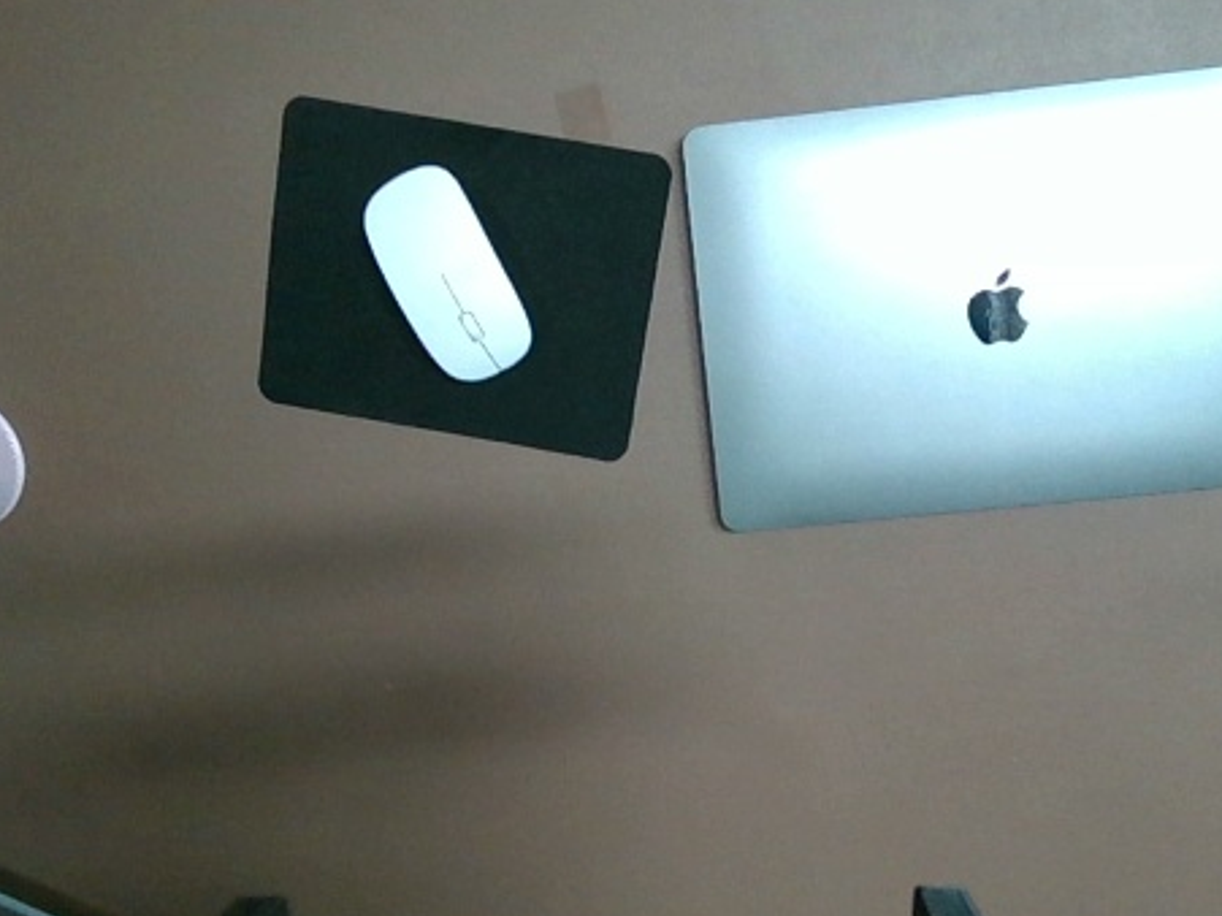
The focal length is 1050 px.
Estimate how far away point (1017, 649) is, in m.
0.58
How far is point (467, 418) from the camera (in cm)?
57.3
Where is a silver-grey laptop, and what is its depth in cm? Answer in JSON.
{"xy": [1012, 296], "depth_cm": 53.8}
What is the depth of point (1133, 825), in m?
0.60
